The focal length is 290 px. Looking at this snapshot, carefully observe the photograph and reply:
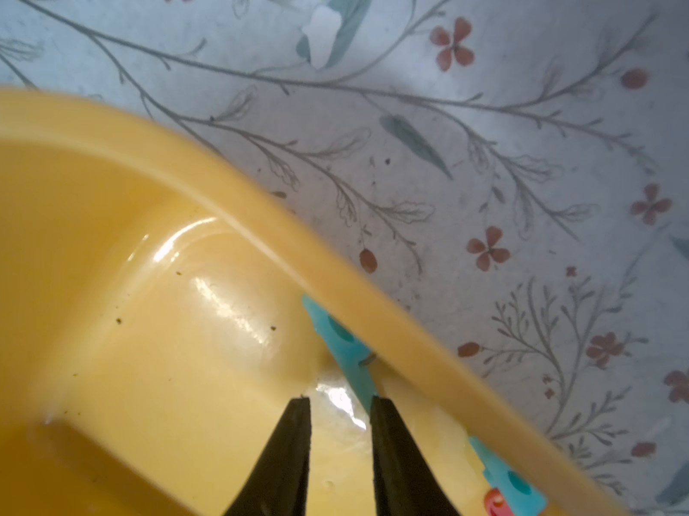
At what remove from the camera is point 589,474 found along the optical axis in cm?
12.1

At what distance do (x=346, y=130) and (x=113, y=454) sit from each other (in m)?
0.149

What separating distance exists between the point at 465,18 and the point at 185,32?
8.8 centimetres

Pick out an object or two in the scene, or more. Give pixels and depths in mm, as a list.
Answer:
- teal clothespin [342,341]: 94 mm

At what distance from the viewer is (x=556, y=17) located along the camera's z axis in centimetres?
8.8

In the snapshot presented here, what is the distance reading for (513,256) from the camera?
103 mm

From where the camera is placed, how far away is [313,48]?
0.296ft

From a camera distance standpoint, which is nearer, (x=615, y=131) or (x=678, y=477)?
(x=615, y=131)

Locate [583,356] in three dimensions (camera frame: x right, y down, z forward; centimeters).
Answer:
(9.0, 3.5, 11.1)

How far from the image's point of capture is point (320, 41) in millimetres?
90

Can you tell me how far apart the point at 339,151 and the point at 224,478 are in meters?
0.129

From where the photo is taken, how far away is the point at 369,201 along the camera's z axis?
3.91 inches

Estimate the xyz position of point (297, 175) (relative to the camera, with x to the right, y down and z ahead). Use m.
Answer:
(-0.016, -0.026, 0.098)

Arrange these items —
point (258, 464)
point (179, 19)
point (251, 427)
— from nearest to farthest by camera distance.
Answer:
point (258, 464)
point (179, 19)
point (251, 427)

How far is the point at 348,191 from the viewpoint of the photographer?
99 mm

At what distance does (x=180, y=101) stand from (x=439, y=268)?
10.3cm

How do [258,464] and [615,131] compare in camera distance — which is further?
[615,131]

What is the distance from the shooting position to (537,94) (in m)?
0.093
